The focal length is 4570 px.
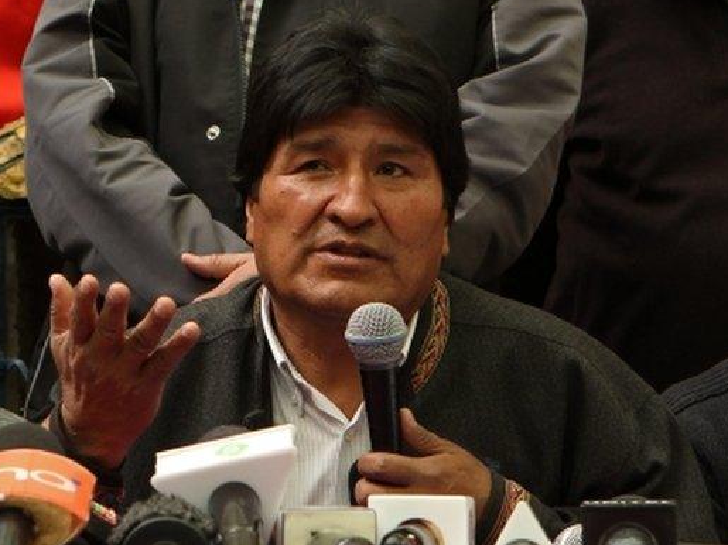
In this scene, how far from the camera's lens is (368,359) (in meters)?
4.91

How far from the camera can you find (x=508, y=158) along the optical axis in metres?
7.62

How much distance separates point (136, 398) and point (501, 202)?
195 centimetres

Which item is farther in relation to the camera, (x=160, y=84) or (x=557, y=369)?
(x=160, y=84)

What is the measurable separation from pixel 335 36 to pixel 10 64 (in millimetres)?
3697

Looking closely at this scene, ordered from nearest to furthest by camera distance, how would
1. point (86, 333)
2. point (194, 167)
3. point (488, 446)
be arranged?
point (86, 333) < point (488, 446) < point (194, 167)

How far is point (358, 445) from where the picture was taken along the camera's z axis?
260 inches

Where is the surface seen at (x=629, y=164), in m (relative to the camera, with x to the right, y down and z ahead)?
(0.51, -0.21, 8.79)

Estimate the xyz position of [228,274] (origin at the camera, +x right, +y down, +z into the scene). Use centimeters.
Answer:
(-22, 0, 737)

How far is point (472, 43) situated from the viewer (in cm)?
798

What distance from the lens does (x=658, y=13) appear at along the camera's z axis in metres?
8.94

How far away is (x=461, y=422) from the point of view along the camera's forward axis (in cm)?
666

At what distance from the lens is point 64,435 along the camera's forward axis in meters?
5.79

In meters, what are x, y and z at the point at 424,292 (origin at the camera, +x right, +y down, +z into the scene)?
(0.09, 0.03, 6.76)

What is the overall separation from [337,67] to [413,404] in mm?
503

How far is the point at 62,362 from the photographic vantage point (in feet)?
18.7

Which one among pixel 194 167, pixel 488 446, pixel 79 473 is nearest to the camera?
pixel 79 473

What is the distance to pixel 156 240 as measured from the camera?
24.4ft

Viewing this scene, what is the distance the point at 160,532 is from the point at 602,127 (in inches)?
186

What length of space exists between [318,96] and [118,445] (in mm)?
973

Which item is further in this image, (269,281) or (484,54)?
(484,54)

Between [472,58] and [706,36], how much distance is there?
3.32 feet

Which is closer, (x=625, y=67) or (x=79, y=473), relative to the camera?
(x=79, y=473)
